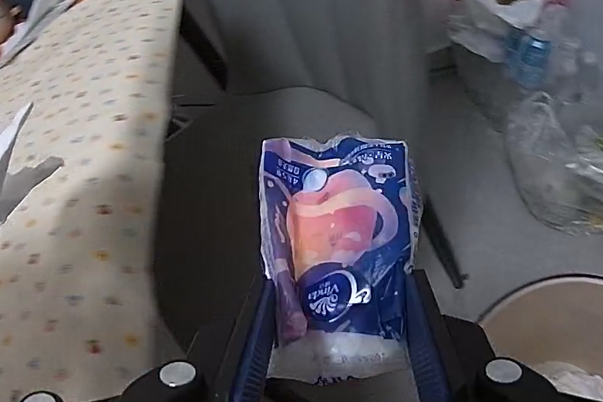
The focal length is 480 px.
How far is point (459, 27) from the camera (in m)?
1.032
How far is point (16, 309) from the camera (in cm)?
21.9
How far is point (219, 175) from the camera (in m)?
0.696
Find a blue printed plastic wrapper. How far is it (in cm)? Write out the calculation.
Pixel: (339, 244)
Edges: (262, 261), (414, 255)
Size in pixels = sqrt((414 - 262)^2 + (261 - 255)^2) = 152 px
True size ≈ 4.1 cm
Depth = focal length * true size / size in pixels = 480 * 4.1 / 152 = 12.9 cm
